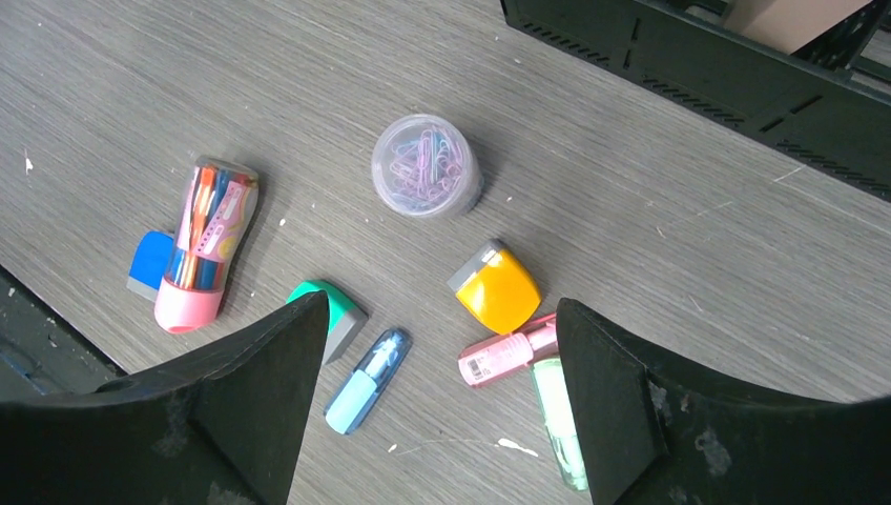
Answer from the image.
Horizontally, relative to the green eraser located at 348,318, is the yellow eraser located at 493,286 left or right in the picture? right
For grasp planning: is the width of the yellow eraser located at 493,286 more than 0.1 meters? no
